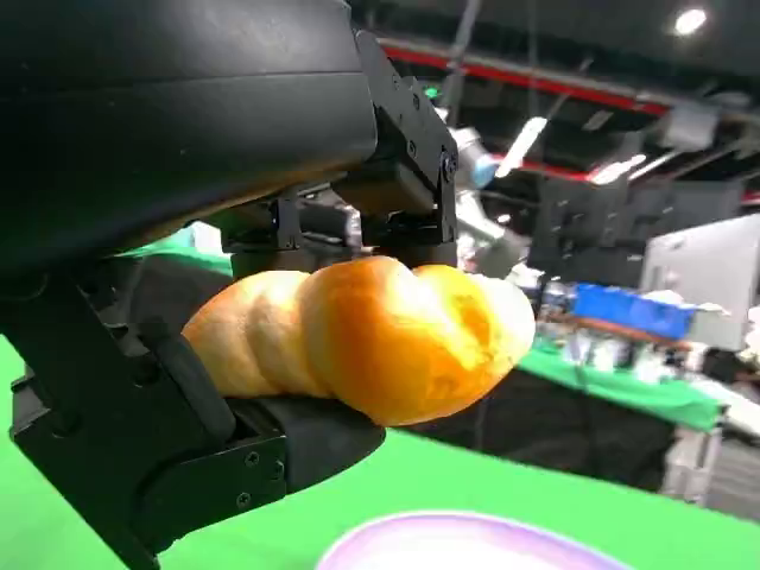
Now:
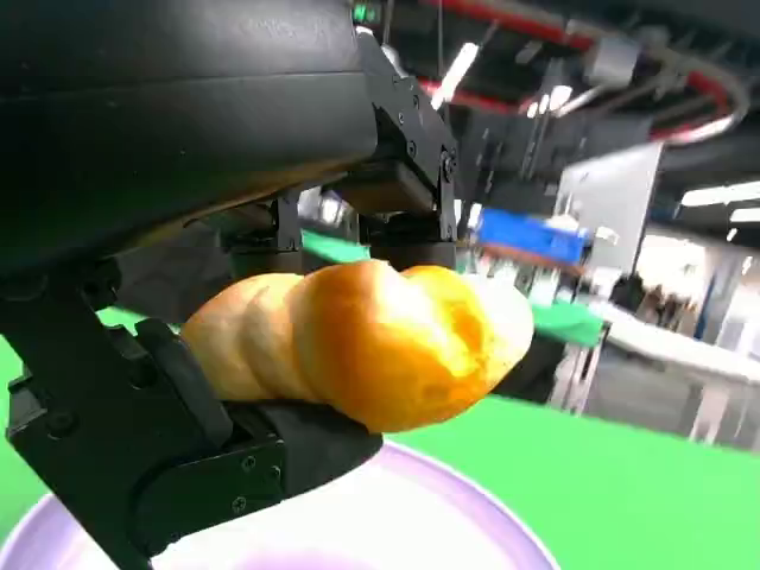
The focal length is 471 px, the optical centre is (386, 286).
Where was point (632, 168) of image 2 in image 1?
[733, 237]
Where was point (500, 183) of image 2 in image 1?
[580, 253]
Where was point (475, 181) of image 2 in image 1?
[553, 250]
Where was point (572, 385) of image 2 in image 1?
[688, 474]
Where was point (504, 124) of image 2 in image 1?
[579, 193]
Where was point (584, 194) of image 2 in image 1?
[680, 264]
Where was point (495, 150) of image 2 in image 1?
[573, 219]
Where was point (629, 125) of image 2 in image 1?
[715, 193]
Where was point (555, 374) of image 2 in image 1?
[665, 461]
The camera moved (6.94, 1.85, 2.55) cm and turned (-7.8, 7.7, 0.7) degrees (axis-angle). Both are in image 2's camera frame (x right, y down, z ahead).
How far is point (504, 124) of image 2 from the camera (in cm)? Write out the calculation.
In image 1: (579, 193)
Lens distortion: small
Corrected for the turn = (579, 193) rotated by (7.8, -7.7, -0.7) degrees = (512, 128)
Disparity in x = 512 - 504 = 8 px, too small to triangulate
Depth ≈ 252.9 cm
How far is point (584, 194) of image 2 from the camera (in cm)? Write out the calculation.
In image 1: (680, 264)
Lens distortion: small
Corrected for the turn = (680, 264) rotated by (7.8, -7.7, -0.7) degrees = (601, 200)
Disparity in x = 601 - 584 = 17 px
Pixels from centre = 601 - 386 = 215 px
Depth = (focal length · move right - pixels from centre · move ahead) / disparity = (471 · 6.94 - 215 · 2.55) / 17 = (3268.74 - 548.25) / 17 = 2720.49 / 17 = 160.0 cm
